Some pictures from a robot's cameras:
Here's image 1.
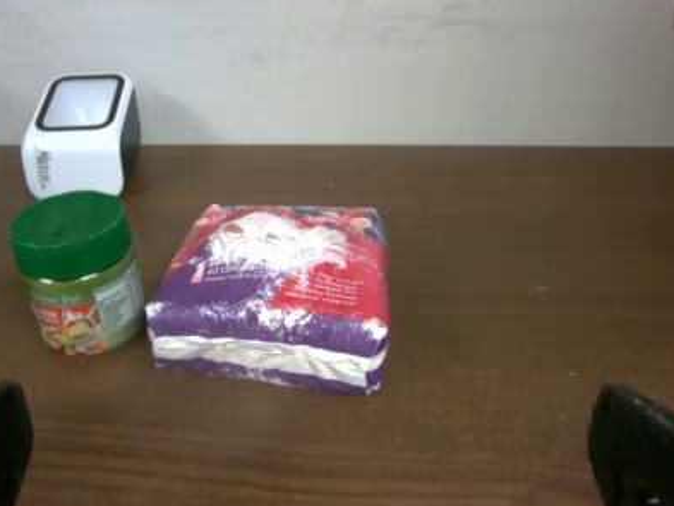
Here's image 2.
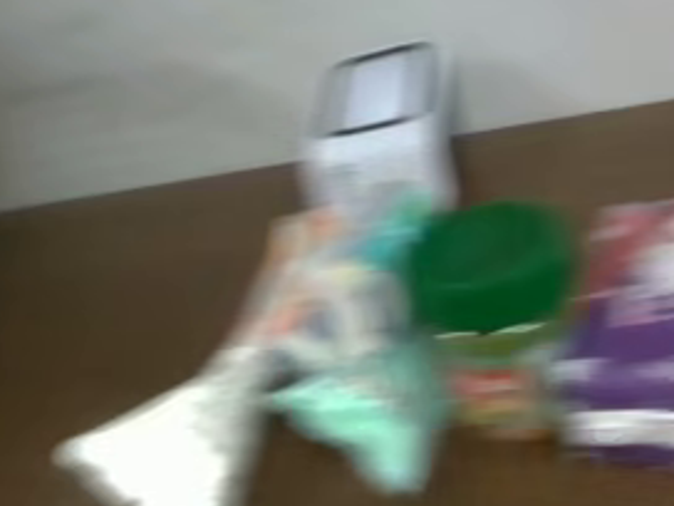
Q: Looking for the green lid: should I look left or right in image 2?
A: right
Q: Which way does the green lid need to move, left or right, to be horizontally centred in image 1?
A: right
